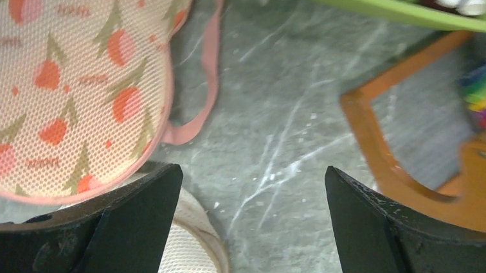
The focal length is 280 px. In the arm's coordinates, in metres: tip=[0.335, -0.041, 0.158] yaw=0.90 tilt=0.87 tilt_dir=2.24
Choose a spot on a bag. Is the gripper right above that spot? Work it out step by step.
Bag: pixel (83, 32)
Going straight down, the gripper lands at: (221, 146)
Offset right in the picture ≈ -0.114 m
Offset up in the picture ≈ 0.096 m
Picture right, in the arm's axes = (cos(yaw), sin(yaw)) = (cos(0.90), sin(0.90)) = (0.622, 0.783)
Picture up, in the arm's axes = (-sin(yaw), cos(yaw)) = (-0.783, 0.622)
Move = offset right × picture right + offset up × picture up = -0.114 × (0.622, 0.783) + 0.096 × (-0.783, 0.622) = (-0.146, -0.030) m
Target = tip + move = (0.335, -0.041) + (-0.146, -0.030) = (0.189, -0.071) m
Length of the move = √((-0.146)² + (-0.030)²) = 0.149 m
Lined up (within 0.02 m)? 0.149 ≥ 0.02, so no
